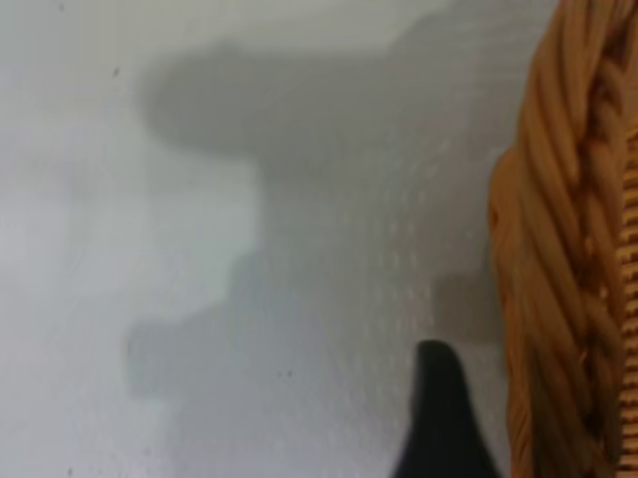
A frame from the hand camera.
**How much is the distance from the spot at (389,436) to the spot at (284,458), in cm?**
Best guess: 3.4 cm.

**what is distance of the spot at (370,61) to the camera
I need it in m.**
That's 0.184 m.

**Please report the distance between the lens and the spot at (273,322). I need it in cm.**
Approximately 19.0 cm.

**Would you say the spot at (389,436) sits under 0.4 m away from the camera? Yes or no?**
Yes.

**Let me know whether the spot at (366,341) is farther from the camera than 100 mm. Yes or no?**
Yes.

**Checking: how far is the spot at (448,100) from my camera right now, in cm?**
18.8 cm from the camera.

